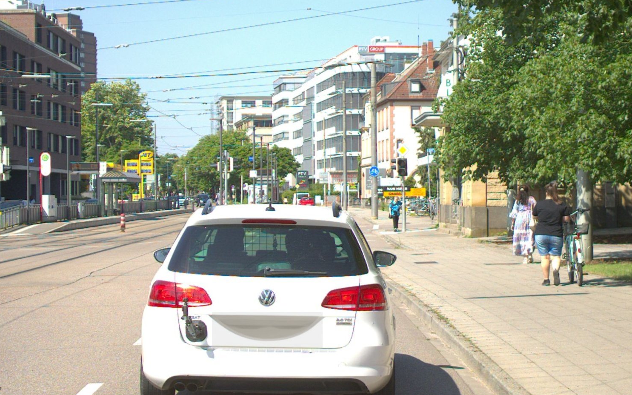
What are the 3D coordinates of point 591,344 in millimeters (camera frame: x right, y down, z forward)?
(2536, 1340, 13403)

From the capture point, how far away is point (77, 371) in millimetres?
12300

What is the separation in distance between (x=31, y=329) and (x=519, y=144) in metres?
28.1

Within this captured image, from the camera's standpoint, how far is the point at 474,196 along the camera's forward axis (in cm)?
5246

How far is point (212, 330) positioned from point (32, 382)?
316cm

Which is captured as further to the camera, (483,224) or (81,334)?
(483,224)

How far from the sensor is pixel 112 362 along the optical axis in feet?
42.5

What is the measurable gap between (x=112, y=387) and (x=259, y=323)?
8.55 feet

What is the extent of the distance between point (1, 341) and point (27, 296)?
709 centimetres

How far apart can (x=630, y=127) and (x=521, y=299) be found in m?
11.3

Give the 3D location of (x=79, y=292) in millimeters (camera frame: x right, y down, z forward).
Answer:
(-3727, 1486, 22996)

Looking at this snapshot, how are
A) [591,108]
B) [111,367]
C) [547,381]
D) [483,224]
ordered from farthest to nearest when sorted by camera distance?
[483,224], [591,108], [111,367], [547,381]

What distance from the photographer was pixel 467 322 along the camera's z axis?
53.1 ft

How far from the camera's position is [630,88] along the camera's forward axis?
95.1 ft

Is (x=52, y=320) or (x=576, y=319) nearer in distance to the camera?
(x=576, y=319)

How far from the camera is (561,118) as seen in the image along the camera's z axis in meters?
30.7

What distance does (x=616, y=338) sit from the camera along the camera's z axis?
13.7 m

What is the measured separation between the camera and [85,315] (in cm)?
1827

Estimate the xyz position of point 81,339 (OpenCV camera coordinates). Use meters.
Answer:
(-2.41, 1.45, 15.01)

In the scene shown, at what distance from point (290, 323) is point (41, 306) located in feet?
37.8

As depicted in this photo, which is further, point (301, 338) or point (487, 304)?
point (487, 304)

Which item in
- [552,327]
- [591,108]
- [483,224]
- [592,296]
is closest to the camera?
[552,327]

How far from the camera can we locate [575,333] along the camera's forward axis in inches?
562
